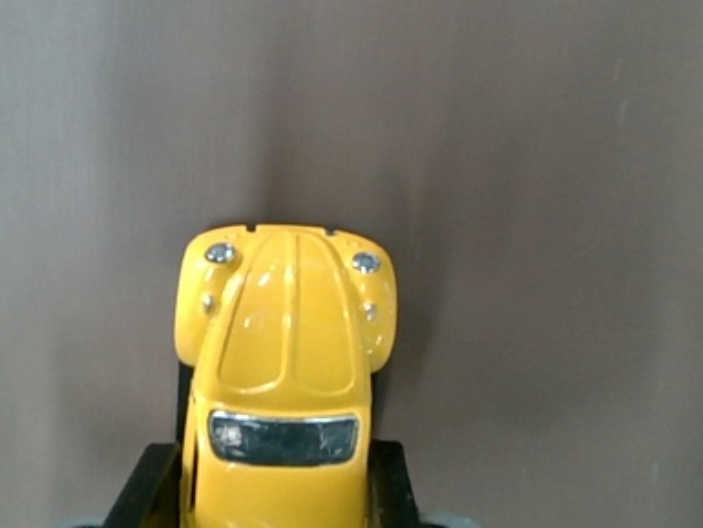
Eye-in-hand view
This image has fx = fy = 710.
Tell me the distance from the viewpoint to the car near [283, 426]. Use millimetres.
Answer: 134 mm
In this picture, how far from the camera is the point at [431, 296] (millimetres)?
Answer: 171 mm
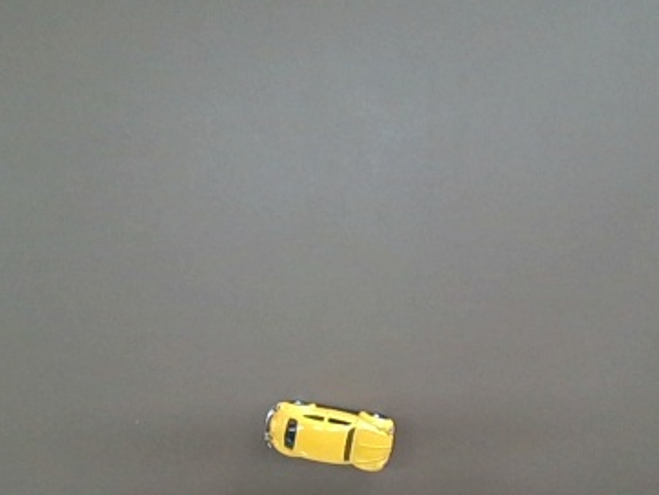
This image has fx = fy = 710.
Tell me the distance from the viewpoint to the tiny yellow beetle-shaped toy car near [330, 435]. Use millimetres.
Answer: 579 mm
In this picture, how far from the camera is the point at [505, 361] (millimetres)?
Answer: 607 mm
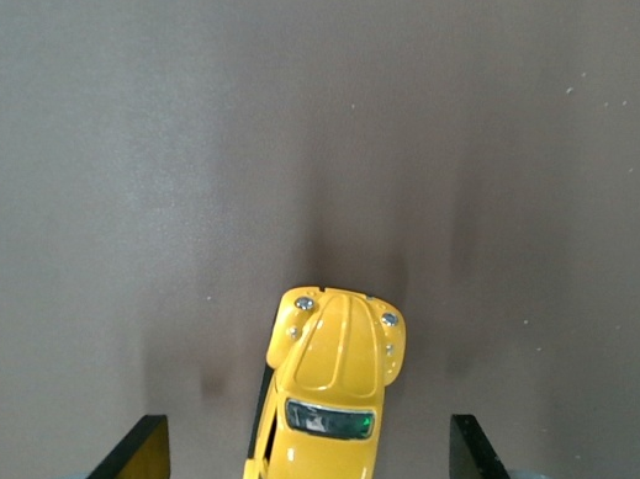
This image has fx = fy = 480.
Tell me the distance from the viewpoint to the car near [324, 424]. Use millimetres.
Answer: 156 mm
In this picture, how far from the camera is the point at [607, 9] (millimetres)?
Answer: 175 mm
